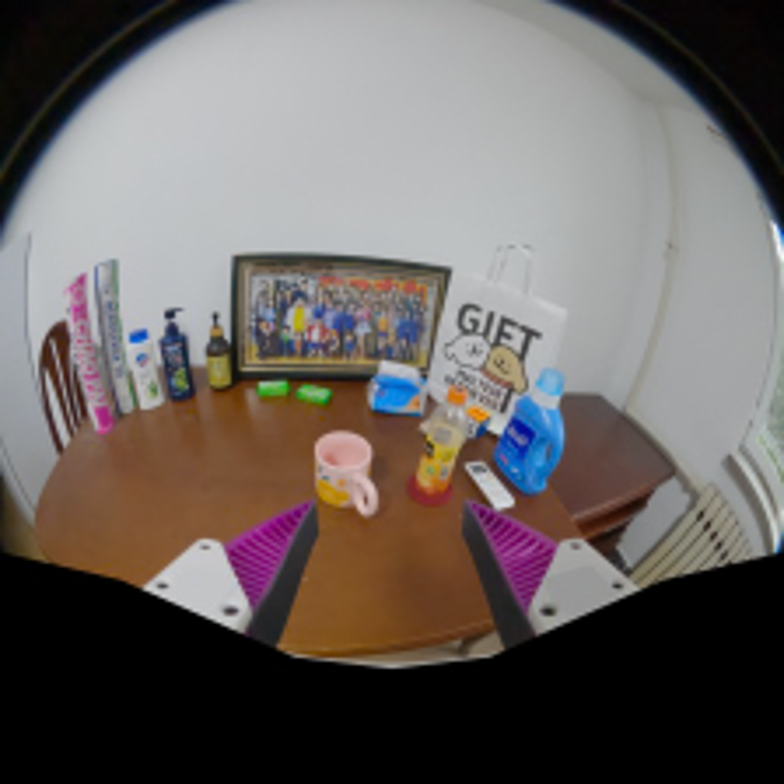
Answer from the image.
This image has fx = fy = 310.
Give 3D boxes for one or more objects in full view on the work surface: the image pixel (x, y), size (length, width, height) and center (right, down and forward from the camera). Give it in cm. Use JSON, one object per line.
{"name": "pink mug", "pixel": [341, 460], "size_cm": [13.4, 9.8, 9.4], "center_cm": [-8.0, 14.6, 49.9]}

